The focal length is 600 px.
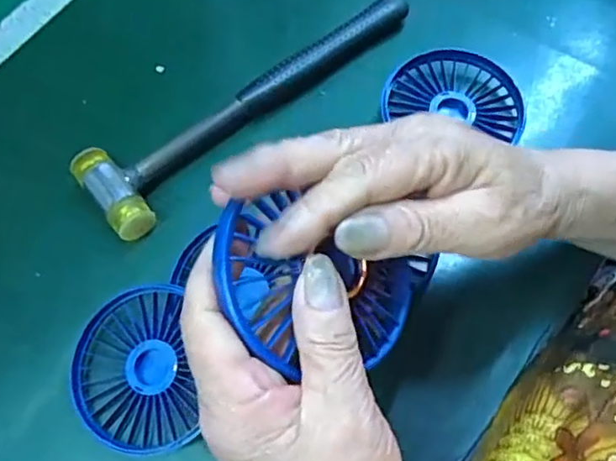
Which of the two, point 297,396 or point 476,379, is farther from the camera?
point 476,379

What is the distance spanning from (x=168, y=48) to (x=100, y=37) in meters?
0.047

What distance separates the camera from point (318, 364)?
0.680ft

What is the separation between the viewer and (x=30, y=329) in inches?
13.73

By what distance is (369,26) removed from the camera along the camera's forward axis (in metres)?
0.402

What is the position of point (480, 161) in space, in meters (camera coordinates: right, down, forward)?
(0.066, -0.026, 0.232)

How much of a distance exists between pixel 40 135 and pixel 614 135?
14.59 inches

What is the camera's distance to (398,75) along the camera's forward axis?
39.2 centimetres

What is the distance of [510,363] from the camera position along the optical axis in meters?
0.328

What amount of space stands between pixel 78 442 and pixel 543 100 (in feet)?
1.139

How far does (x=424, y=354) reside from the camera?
0.341 m

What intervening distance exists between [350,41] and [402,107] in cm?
5.8

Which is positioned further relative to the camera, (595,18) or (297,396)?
(595,18)

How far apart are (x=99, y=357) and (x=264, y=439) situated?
0.170 meters

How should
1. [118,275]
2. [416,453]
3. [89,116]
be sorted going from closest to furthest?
[416,453] < [118,275] < [89,116]

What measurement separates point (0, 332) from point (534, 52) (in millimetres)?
379

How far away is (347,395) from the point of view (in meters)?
0.202

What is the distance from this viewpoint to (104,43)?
0.422m

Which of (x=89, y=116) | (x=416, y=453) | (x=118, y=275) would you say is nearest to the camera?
(x=416, y=453)

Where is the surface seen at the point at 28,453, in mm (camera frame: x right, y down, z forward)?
(-149, 120, 322)

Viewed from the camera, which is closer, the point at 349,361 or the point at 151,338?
the point at 349,361

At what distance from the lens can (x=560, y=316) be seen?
0.326 metres

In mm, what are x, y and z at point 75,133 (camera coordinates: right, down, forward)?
(-153, -63, 401)
